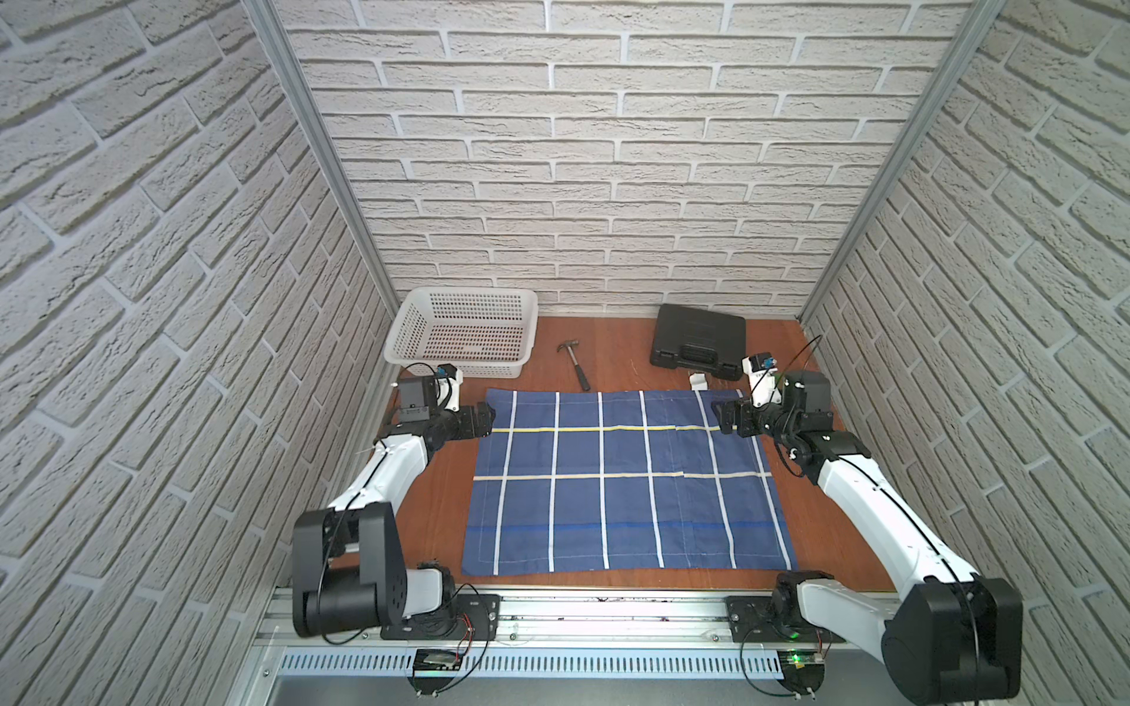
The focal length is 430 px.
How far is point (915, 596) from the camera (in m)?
0.412
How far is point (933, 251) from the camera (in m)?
0.815
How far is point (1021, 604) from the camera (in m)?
0.398
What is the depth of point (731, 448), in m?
0.958
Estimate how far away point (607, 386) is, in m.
1.087
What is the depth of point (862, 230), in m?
1.008
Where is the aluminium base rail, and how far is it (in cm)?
(623, 626), 75.3 cm
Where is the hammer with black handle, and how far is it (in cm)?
(570, 345), 115.0 cm
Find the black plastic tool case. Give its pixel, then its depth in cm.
(688, 339), 112.2 cm
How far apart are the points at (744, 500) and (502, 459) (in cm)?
52.6
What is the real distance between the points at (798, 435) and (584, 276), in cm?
70.8
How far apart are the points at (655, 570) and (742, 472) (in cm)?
29.4
